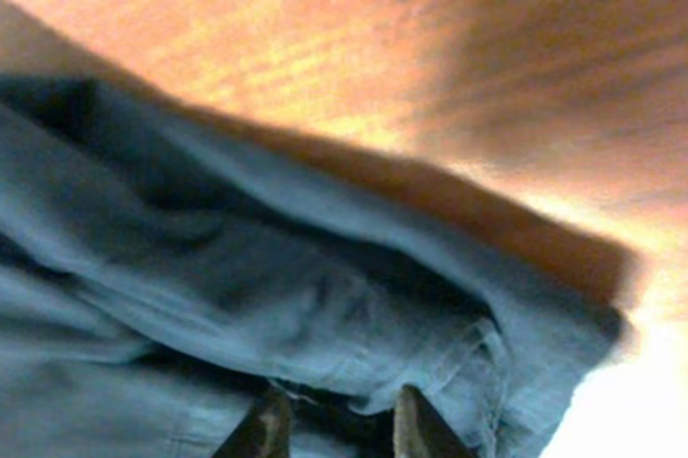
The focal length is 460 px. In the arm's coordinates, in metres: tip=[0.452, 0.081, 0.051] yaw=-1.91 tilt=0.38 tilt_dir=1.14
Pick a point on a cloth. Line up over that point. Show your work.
Cloth: pixel (175, 285)
Spot straight below the gripper: (401, 316)
Offset right in the image ≈ -0.074 m
Offset up in the image ≈ 0.000 m
Image right, in the arm's axes = (cos(yaw), sin(yaw)) = (cos(-1.91), sin(-1.91)) = (-0.333, -0.943)
Image up, in the arm's axes = (-sin(yaw), cos(yaw)) = (0.943, -0.333)
Move = offset right × image right + offset up × image up = -0.074 × (-0.333, -0.943) + 0.000 × (0.943, -0.333) = (0.025, 0.070) m
Target = tip + move = (0.452, 0.081) + (0.025, 0.070) = (0.477, 0.151) m
Length of the move = √(0.025² + 0.070²) = 0.074 m
Lined up before moving (within 0.02 m)? 0.074 ≥ 0.02, so no
